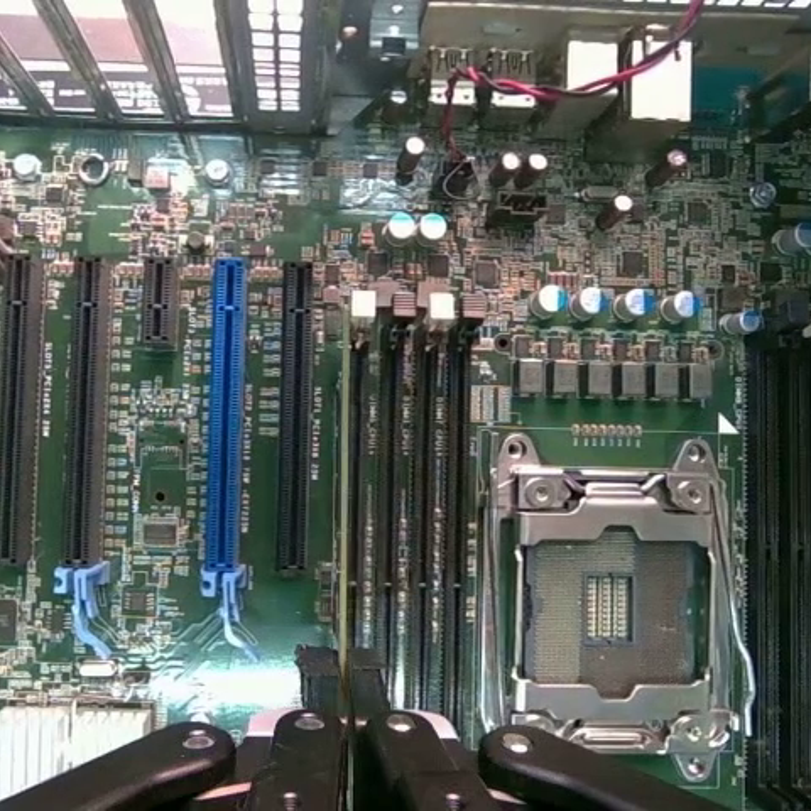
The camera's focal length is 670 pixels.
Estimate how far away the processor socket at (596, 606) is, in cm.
20.4
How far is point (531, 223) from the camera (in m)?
0.20
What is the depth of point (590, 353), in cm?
20.5
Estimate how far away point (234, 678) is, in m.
0.20
